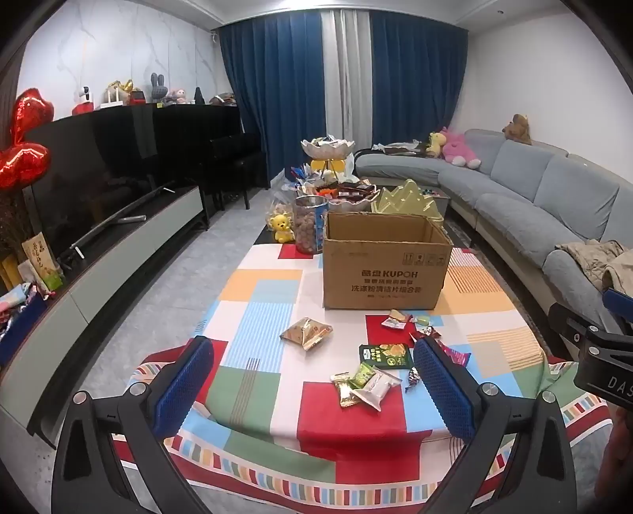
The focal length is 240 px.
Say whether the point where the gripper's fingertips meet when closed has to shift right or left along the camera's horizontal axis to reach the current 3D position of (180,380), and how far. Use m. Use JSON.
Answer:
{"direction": "left", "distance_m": 0.049}

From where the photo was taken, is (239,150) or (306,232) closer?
(306,232)

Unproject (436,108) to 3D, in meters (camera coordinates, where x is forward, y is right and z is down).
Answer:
(2.185, 1.468, -1.921)

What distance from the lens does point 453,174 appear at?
1.635 m

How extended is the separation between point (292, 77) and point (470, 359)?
300.5 cm

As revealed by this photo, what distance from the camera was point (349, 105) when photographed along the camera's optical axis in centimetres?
229.5

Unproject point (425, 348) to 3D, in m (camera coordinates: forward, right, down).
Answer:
(0.095, 0.049, 0.035)

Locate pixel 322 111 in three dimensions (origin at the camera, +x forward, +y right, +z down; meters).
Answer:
(2.357, 0.100, -1.789)

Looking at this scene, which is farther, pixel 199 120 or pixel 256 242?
pixel 199 120

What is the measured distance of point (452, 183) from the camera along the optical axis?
159.4 cm

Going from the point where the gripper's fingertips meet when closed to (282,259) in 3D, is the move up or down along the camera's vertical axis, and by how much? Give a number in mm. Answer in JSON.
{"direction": "up", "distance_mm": 61}

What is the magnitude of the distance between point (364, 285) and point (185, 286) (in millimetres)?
1169

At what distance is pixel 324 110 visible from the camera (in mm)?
2353

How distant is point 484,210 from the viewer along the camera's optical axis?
3.863ft

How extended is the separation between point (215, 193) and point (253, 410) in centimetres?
226.7

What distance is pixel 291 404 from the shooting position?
31.5 cm

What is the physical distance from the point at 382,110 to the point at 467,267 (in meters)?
2.569

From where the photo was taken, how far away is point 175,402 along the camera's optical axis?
0.066 metres

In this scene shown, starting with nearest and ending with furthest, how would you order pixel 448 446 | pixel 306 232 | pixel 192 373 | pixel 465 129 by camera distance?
pixel 192 373, pixel 448 446, pixel 306 232, pixel 465 129

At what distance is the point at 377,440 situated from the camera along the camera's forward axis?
0.264 meters

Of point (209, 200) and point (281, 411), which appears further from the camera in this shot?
point (209, 200)

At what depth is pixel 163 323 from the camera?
3.309 ft

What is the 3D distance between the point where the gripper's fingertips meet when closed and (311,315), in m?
0.347

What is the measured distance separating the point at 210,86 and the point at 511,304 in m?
3.394

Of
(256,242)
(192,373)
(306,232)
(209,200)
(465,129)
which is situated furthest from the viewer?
(465,129)

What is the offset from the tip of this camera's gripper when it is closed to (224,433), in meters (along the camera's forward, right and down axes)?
(0.104, -0.110, 0.169)

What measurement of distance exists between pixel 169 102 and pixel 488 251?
9.002 feet
